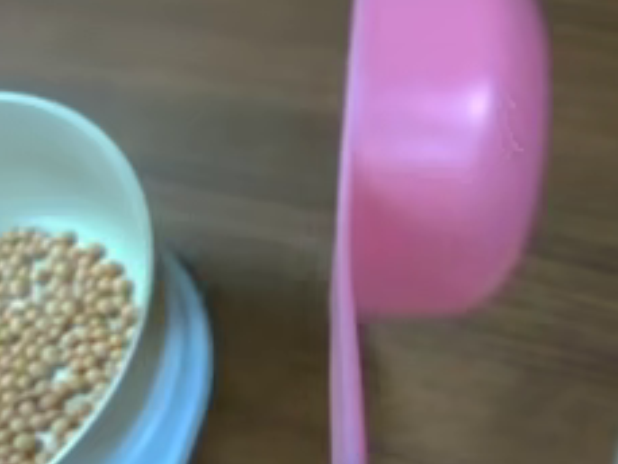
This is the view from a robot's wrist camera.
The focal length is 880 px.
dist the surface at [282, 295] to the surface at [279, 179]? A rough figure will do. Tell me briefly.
~6 centimetres
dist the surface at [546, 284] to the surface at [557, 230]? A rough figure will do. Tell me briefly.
~3 centimetres
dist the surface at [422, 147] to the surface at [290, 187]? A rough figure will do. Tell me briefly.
~30 centimetres
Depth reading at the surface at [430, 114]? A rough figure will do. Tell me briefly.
Looks like 12 centimetres.
